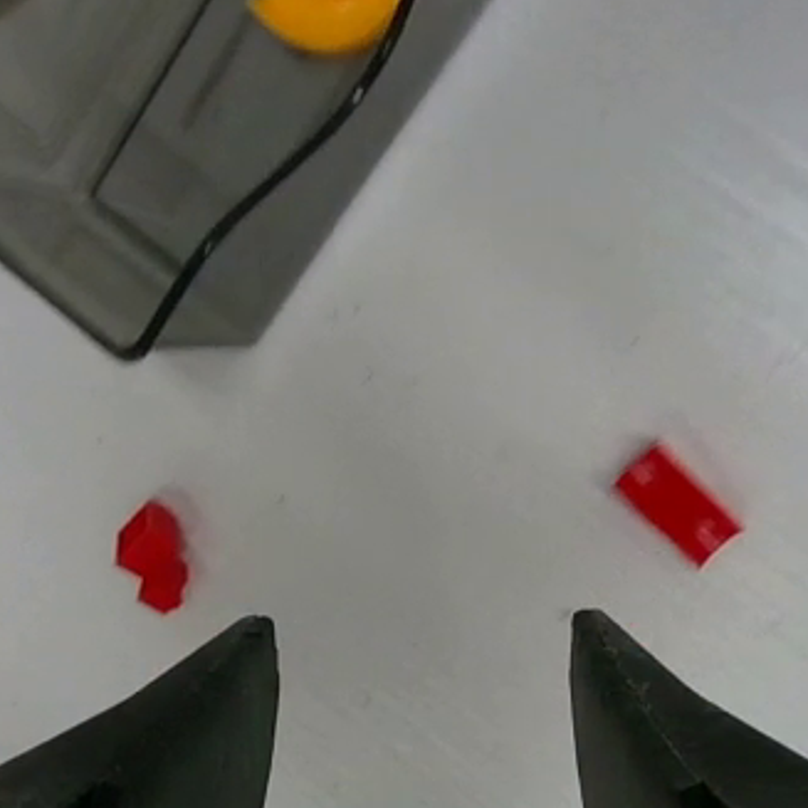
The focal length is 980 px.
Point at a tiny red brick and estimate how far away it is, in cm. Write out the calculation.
Location: (658, 485)
Opposite edges: (631, 462), (721, 547)
Apparent span = sqrt((721 - 631)^2 + (547 - 462)^2) = 124 px
True span: about 3.2 cm
Distance from the camera = focal length * true span / apparent span = 980 * 3.2 / 124 = 25.3 cm
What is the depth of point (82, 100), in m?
0.28
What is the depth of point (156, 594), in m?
0.28
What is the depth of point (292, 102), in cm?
26.5
